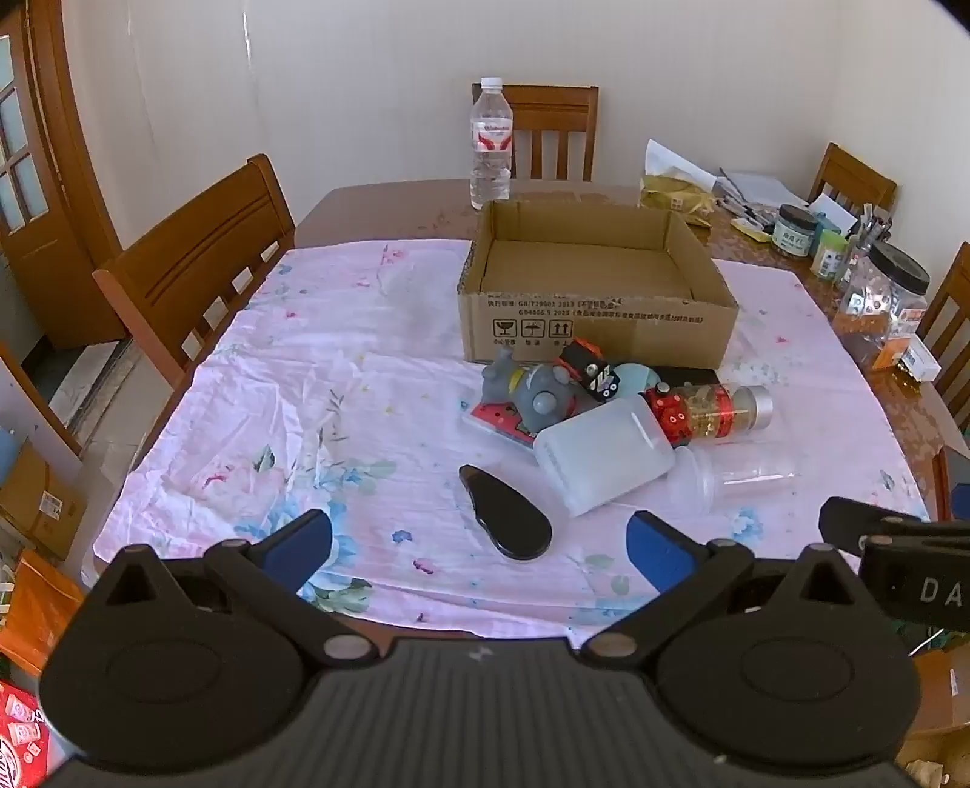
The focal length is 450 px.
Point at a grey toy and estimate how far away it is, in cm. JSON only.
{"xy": [540, 392], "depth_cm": 32.5}
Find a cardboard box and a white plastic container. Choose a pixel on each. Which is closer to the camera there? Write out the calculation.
Cardboard box: at (621, 277), depth ≈ 49.4 cm
White plastic container: at (598, 455), depth ≈ 28.9 cm
Comparison: 28.9 < 49.4
Closer: white plastic container
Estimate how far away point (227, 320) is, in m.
0.485
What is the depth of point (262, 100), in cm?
112.8
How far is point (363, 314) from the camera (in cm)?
46.7
